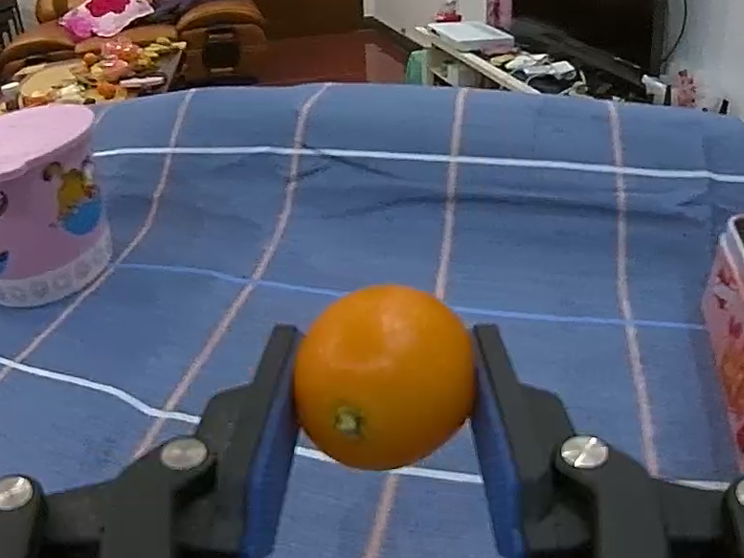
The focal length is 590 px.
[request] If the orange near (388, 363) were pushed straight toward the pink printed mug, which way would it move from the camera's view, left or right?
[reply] Left.
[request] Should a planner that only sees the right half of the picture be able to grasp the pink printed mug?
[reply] No.
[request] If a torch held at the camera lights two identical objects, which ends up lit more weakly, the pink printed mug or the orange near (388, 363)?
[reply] The pink printed mug.
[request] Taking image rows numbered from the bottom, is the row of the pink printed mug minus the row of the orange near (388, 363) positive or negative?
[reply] Positive.
